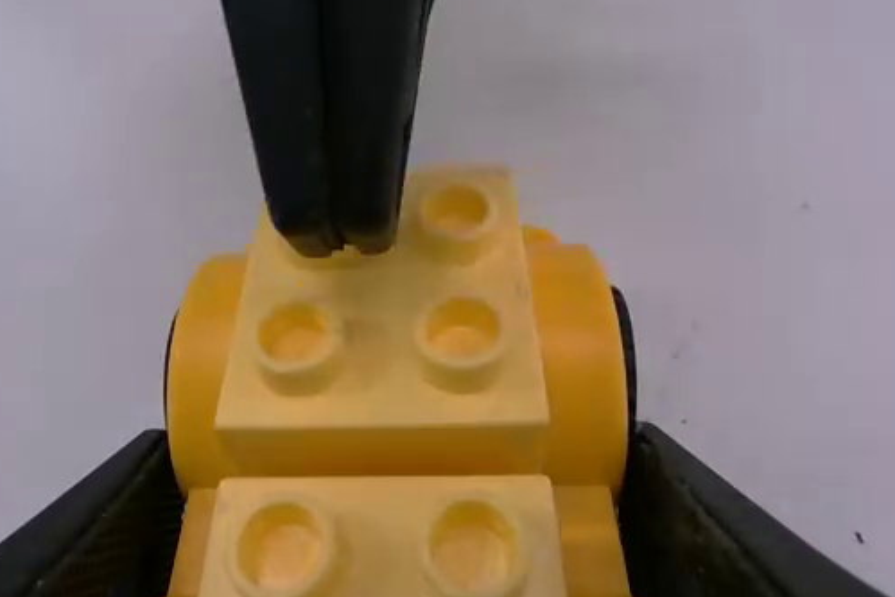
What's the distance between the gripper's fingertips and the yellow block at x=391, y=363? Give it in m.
~0.029 m

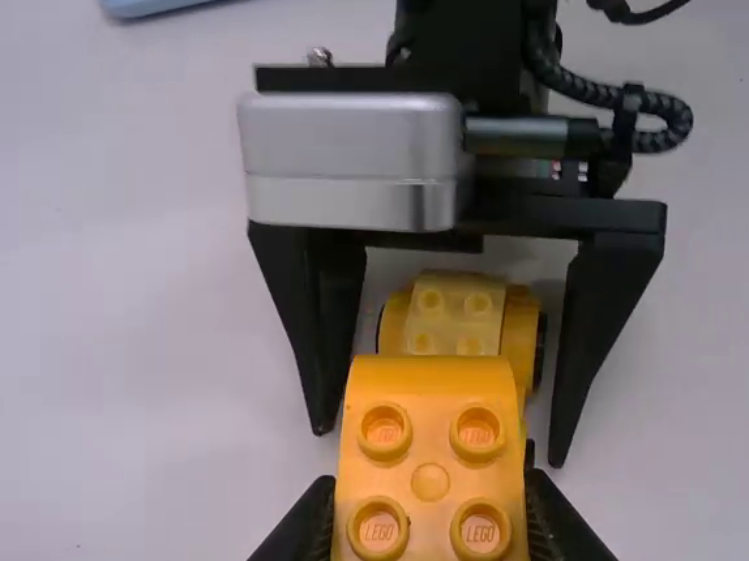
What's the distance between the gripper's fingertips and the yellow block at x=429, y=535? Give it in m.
~0.013 m

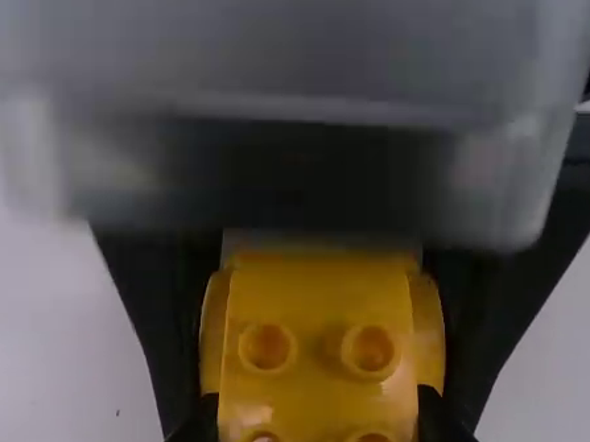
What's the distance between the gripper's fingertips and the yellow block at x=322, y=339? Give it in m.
~0.018 m

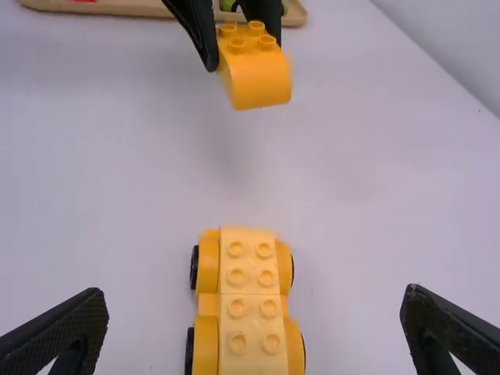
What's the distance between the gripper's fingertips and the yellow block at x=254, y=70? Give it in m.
~0.109 m

